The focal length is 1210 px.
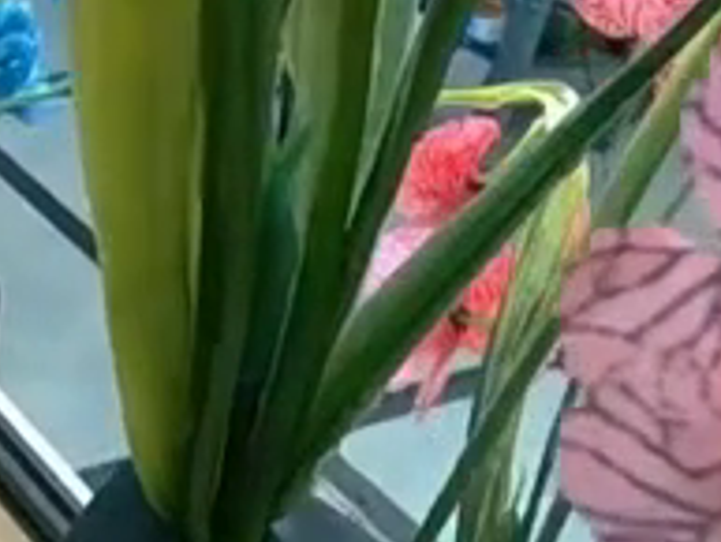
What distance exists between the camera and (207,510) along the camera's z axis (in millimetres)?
93

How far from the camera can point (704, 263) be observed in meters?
0.119

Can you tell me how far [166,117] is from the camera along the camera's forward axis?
0.279 feet

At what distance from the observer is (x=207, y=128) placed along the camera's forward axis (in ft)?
0.287

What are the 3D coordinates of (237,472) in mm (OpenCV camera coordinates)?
(-10, 16, 93)

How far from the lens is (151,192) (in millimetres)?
86

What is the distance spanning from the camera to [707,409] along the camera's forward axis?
0.120m

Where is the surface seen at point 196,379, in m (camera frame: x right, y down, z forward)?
(-0.013, 0.008, 0.091)

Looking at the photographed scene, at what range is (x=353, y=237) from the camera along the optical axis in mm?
95

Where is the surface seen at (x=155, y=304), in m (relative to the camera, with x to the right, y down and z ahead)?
(-0.015, 0.002, 0.088)

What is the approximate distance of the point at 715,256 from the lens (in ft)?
0.390

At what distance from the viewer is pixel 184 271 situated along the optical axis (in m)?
0.088
